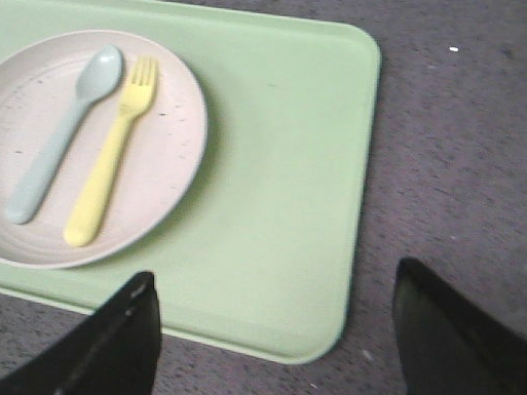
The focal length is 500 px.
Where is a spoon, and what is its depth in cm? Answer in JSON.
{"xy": [100, 78], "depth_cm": 41.4}
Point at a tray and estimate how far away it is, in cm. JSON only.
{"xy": [250, 258], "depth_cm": 34.5}
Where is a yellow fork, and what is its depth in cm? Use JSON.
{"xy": [138, 93], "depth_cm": 41.0}
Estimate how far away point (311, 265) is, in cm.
33.9
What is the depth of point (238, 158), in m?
0.383
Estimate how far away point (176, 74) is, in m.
0.408
